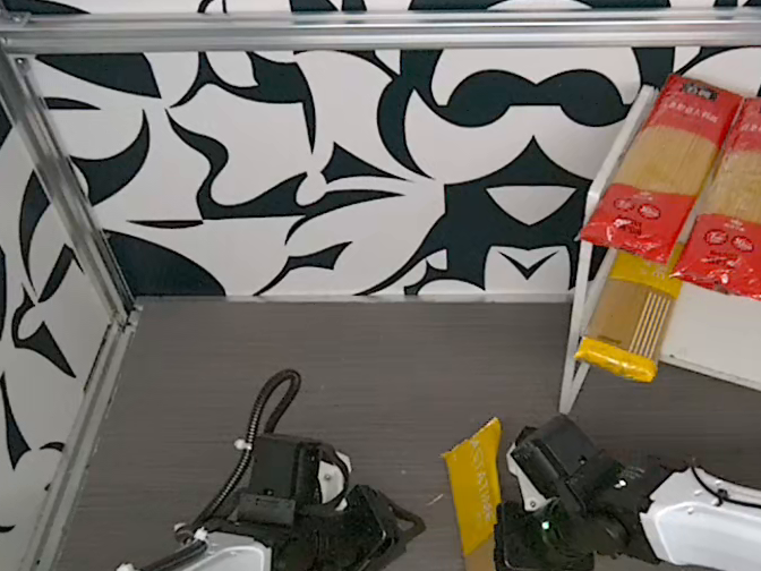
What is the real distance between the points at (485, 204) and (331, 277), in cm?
25.7
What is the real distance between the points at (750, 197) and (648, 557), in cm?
37.4
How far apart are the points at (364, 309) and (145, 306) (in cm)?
31.7
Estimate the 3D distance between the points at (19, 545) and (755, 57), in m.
1.05
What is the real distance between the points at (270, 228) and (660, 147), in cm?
57.5
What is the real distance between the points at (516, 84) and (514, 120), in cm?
4.7
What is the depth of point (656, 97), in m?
0.94
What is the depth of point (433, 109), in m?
1.06
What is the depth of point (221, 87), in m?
1.03
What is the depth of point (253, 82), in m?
1.03
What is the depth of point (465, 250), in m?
1.23
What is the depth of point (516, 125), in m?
1.08
